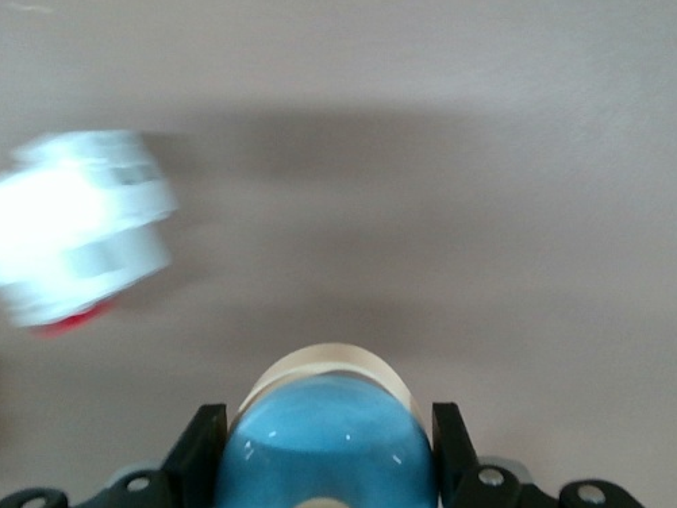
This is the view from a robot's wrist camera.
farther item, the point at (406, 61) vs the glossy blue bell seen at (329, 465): point at (406, 61)
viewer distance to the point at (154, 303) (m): 0.269
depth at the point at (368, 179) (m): 0.236
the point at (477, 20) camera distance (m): 0.212
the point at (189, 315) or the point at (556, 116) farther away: point at (189, 315)
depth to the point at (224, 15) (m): 0.228
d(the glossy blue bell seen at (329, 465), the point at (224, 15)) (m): 0.192
